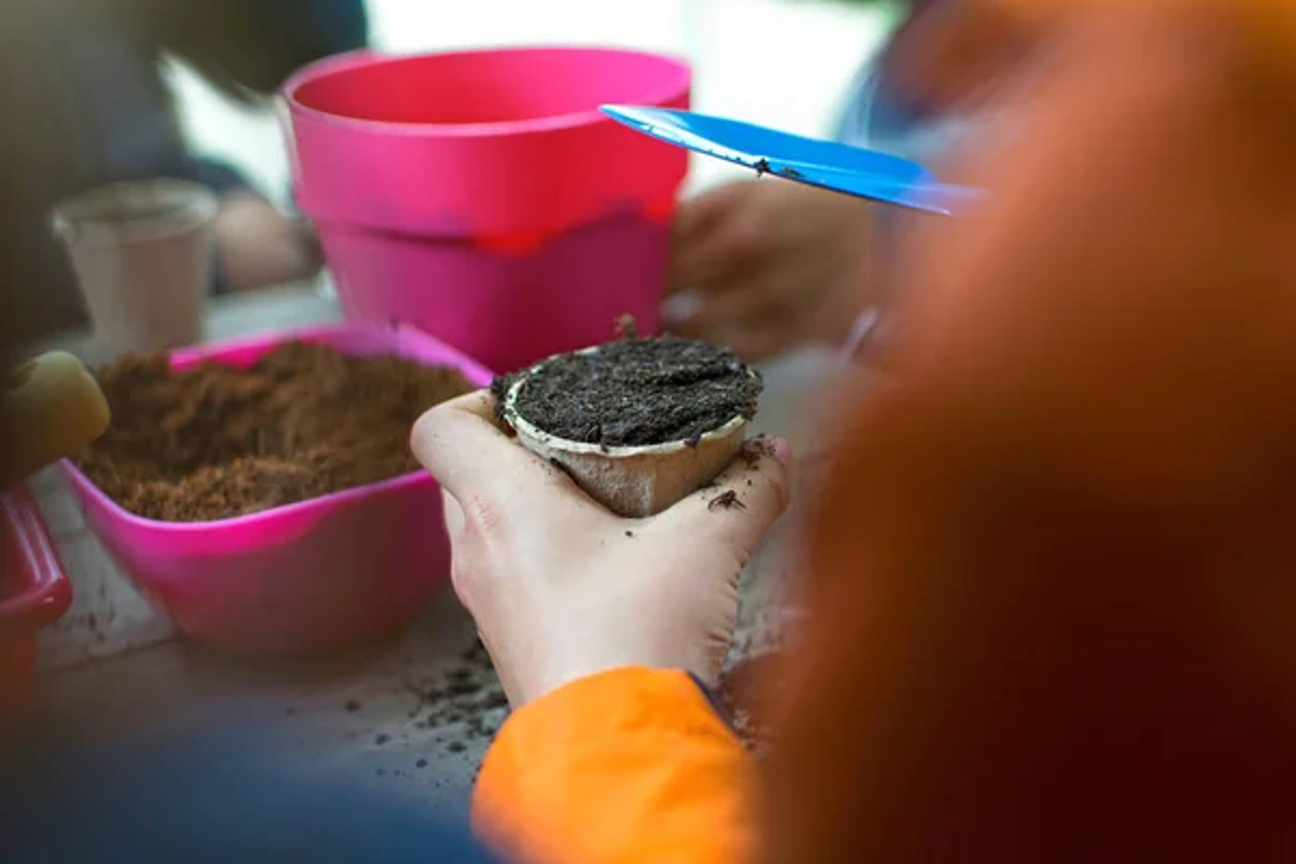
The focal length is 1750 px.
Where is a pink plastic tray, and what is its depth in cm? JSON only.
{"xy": [292, 545], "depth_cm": 49.0}
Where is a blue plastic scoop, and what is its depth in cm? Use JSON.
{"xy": [798, 158], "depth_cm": 42.8}
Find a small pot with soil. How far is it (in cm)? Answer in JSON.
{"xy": [633, 417], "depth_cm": 43.9}
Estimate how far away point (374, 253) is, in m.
0.570
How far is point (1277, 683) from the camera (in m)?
0.332
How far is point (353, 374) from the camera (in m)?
0.567
